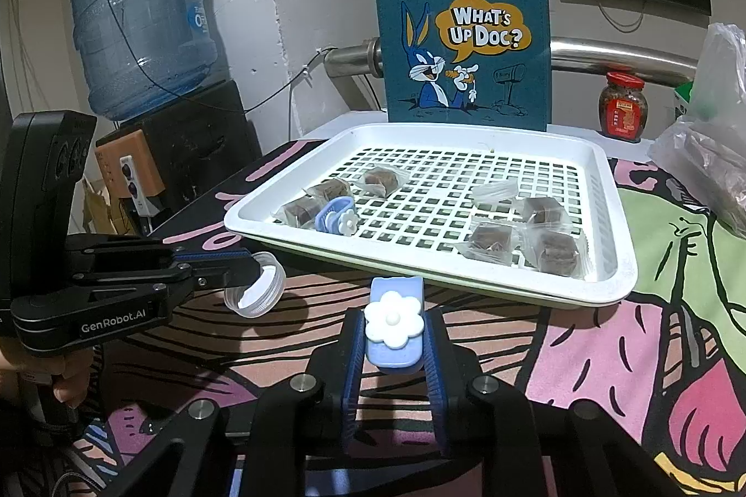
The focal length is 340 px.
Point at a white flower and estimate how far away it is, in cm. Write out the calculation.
Location: (393, 317)
Edge pixels: (366, 321), (422, 318)
Span in the image = √((422 - 366)² + (321 - 318)²) = 56 px
Actual span ≈ 2.0 cm
Distance from the camera = focal length × actual span / span in the image = 340 × 2.0 / 56 = 12.1 cm
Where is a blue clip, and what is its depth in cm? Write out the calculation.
Location: (338, 217)
Edge pixels: (319, 212), (358, 217)
Span in the image = √((358 - 319)² + (217 - 212)²) = 39 px
Actual span ≈ 3.2 cm
Distance from the camera = focal length × actual span / span in the image = 340 × 3.2 / 39 = 27.9 cm
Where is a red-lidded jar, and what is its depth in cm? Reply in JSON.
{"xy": [622, 101], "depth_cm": 39.2}
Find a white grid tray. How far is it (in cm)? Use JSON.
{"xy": [408, 232], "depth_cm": 26.2}
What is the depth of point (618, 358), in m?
0.152
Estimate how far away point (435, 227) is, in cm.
26.5
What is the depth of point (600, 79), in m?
1.215
